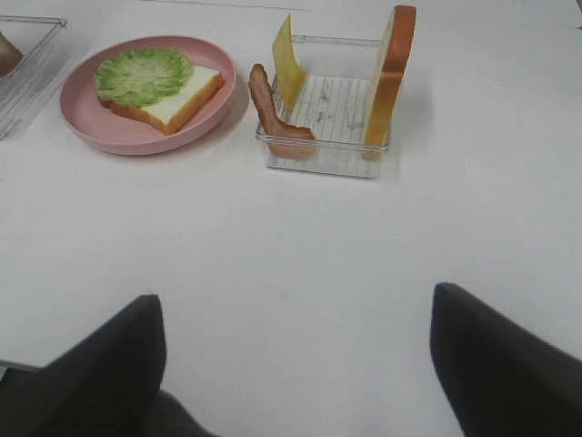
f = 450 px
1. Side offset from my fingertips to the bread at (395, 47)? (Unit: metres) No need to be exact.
right by 0.10 m
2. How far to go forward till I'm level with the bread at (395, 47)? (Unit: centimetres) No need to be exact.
approximately 32 cm
